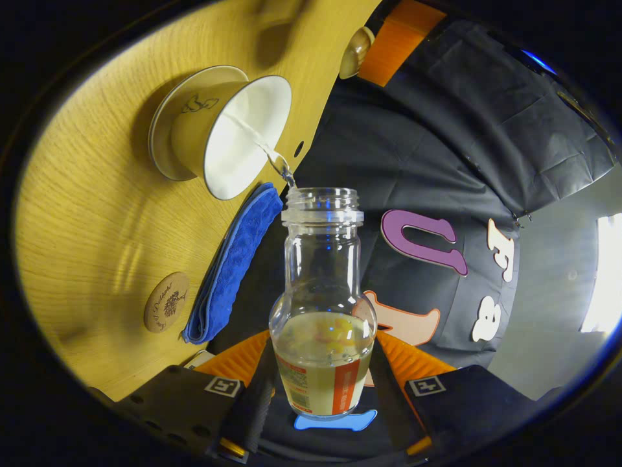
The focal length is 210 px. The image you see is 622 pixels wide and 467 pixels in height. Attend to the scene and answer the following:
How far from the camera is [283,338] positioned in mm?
92

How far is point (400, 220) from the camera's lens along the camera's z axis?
27.01 inches

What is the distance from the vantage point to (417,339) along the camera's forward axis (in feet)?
1.664

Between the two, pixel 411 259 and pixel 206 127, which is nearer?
pixel 206 127

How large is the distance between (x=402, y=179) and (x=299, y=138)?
48.6 cm

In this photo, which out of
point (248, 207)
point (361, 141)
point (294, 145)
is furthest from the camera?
point (361, 141)

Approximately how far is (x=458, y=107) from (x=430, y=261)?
725 millimetres

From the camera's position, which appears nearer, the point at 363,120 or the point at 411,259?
the point at 411,259

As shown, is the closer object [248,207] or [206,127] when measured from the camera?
[206,127]

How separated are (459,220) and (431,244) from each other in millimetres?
272

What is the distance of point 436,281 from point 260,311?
575mm

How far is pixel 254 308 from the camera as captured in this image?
0.508 m

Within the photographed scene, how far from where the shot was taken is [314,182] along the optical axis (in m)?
0.702

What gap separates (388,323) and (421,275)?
215mm

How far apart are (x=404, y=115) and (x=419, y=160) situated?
263 mm

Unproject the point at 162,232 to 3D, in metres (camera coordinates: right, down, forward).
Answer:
(-0.142, -0.002, 0.160)

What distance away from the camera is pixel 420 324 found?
52.8 cm

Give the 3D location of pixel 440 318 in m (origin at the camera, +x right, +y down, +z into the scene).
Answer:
(0.436, 0.326, 0.548)

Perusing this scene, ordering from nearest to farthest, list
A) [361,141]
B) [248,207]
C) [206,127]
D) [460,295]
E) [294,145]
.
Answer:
[206,127]
[248,207]
[294,145]
[460,295]
[361,141]

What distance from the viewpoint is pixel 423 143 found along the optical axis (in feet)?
2.617

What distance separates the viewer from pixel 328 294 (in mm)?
92

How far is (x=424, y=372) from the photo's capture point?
68 millimetres

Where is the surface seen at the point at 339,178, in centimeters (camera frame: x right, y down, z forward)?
(10.2, -22.6, 72.2)
